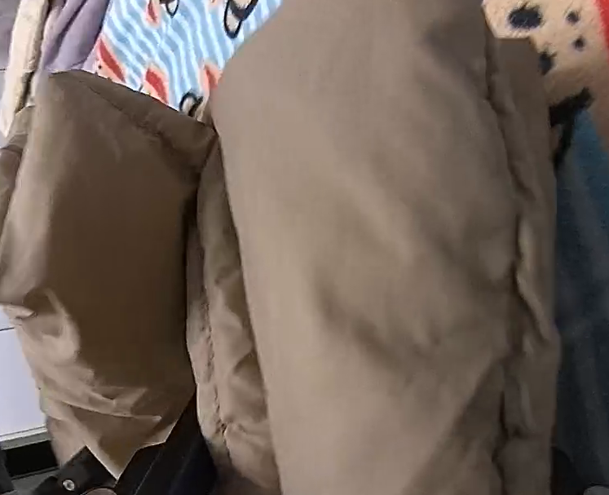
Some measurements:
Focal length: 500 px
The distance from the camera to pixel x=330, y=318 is 2.6 inches.
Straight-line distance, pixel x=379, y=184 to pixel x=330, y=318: 0.7 inches.
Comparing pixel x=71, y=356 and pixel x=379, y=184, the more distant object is pixel x=71, y=356.
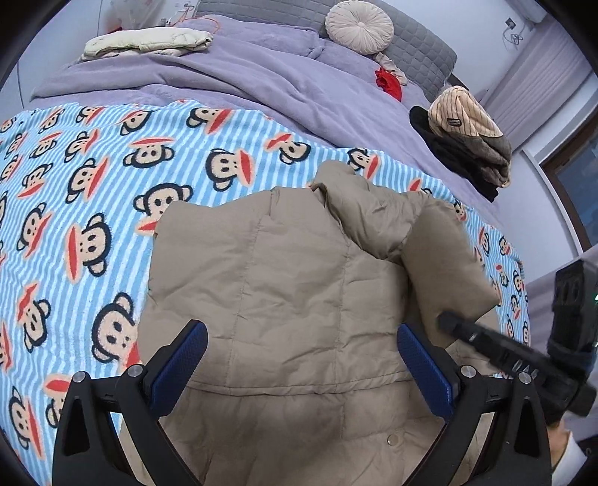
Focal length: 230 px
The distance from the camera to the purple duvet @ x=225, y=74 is 14.7 inches.
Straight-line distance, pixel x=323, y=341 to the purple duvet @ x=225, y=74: 21.3 inches.
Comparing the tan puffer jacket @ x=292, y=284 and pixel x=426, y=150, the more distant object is pixel x=426, y=150.
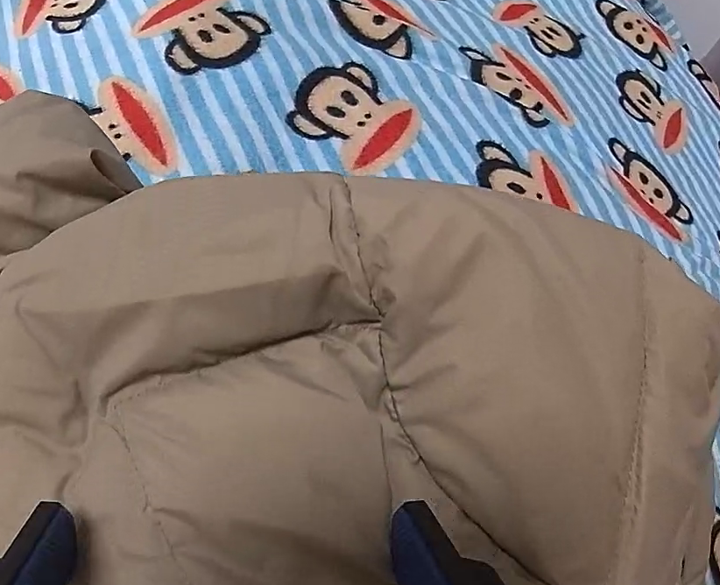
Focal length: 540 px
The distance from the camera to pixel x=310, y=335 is 5.6 inches.
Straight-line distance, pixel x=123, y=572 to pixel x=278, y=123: 10.1 inches.
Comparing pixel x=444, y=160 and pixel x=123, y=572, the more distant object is pixel x=444, y=160.
